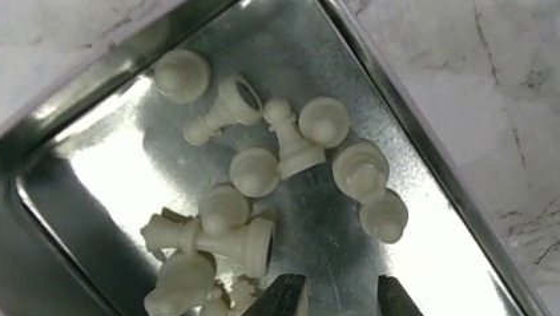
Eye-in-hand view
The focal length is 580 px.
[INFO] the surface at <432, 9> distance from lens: 7.3 inches
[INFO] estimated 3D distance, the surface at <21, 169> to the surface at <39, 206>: 0.5 inches
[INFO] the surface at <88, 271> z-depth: 7.8 inches
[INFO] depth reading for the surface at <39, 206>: 7.8 inches
